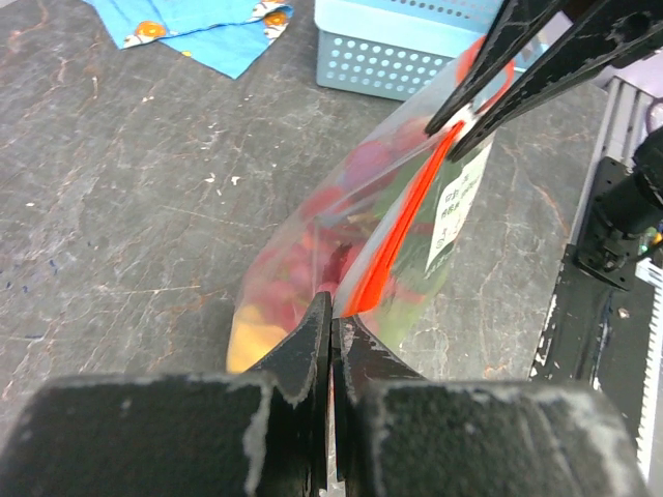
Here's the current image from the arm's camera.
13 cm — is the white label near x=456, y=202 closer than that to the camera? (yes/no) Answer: no
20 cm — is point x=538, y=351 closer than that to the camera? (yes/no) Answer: no
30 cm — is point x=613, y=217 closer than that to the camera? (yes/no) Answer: no
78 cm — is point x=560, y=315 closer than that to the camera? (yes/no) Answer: yes
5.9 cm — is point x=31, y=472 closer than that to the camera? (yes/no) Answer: yes
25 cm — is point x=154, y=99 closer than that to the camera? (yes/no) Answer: no
